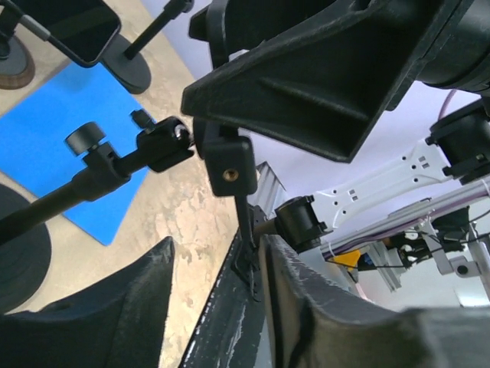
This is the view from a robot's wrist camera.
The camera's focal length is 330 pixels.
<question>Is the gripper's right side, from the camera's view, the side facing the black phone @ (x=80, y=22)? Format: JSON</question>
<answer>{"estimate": "no"}</answer>
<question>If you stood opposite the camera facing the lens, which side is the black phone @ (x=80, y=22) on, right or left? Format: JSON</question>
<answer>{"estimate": "right"}</answer>
